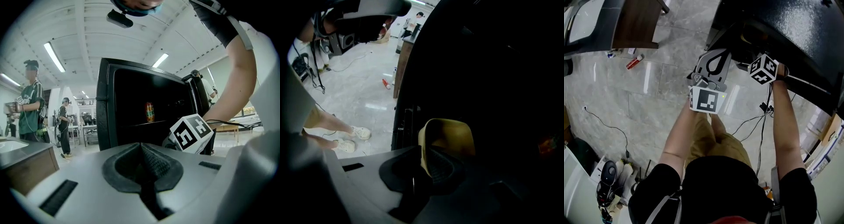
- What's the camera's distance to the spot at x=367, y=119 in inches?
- I'd say 26.9 inches.
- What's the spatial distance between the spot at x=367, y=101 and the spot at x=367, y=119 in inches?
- 10.5 inches or so.
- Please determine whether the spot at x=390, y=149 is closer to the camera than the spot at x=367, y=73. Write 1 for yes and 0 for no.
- 1
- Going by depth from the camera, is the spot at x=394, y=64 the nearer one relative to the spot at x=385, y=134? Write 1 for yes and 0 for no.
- 0
